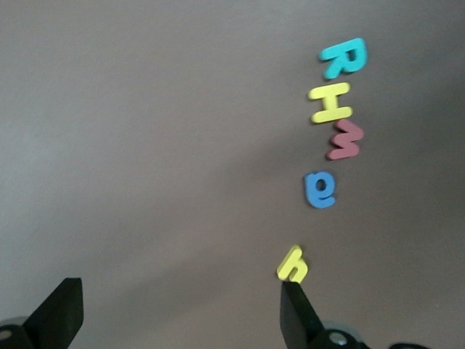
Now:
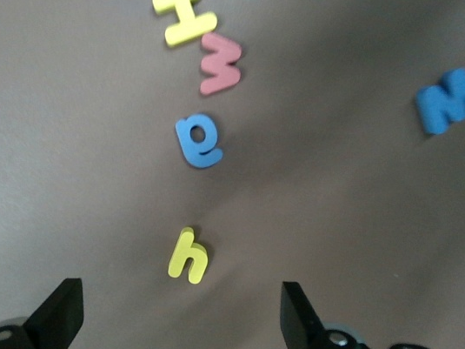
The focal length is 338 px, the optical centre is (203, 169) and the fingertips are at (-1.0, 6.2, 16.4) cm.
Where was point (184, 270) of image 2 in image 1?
[289, 275]
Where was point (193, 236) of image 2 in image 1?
[301, 253]
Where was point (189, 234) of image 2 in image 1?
[299, 251]
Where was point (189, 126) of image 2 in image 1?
[316, 179]
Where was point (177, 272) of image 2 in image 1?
[284, 276]
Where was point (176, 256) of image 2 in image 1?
[286, 264]
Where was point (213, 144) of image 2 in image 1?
[329, 194]
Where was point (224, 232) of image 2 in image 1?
[322, 254]
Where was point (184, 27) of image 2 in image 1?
[328, 113]
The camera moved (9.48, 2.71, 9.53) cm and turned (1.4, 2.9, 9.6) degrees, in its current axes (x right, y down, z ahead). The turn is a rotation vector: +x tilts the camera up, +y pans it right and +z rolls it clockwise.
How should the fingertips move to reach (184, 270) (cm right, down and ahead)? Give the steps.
Match in image 1: (289, 275)
Lens distortion: small
Corrected for the turn = (289, 275) rotated by (-1.4, -2.9, -9.6) degrees = (289, 268)
Shift in x = 289 - 184 = 105 px
Pixels from centre = 289 - 203 = 86 px
Depth = (focal length * move right - pixels from centre * move ahead) / shift = (338 * 9.48 - 86 * 9.53) / 105 = (3204.24 - 819.58) / 105 = 2384.66 / 105 = 22.7 cm
Right of the camera = (x - centre x) * depth / focal length = (184 - 203) * 22.7 / 338 = -1.3 cm
Down from the camera = (y - centre y) * depth / focal length = (270 - 169) * 22.7 / 338 = 6.8 cm
From the fingertips = (right, down, depth) - fingertips = (-1.3, 6.8, 22.7) - (-1.0, 6.2, 16.4) = (-0.3, 0.6, 6.3) cm
Would closing now pinch that exact spot? no
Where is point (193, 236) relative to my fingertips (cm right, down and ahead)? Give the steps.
Match in image 1: (301, 253)
Lens distortion: small
Corrected for the turn = (301, 253) rotated by (-1.4, -2.9, -9.6) degrees = (296, 245)
Shift in x = 296 - 193 = 103 px
Pixels from centre = 296 - 203 = 93 px
Depth = (focal length * move right - pixels from centre * move ahead) / shift = (338 * 9.48 - 93 * 9.53) / 103 = (3204.24 - 886.29) / 103 = 2317.95 / 103 = 22.5 cm
Right of the camera = (x - centre x) * depth / focal length = (193 - 203) * 22.5 / 338 = -0.7 cm
Down from the camera = (y - centre y) * depth / focal length = (236 - 169) * 22.5 / 338 = 4.5 cm
From the fingertips = (right, down, depth) - fingertips = (-0.7, 4.5, 22.5) - (-1.0, 6.2, 16.4) = (0.3, -1.7, 6.1) cm
Would closing now pinch that exact spot? no
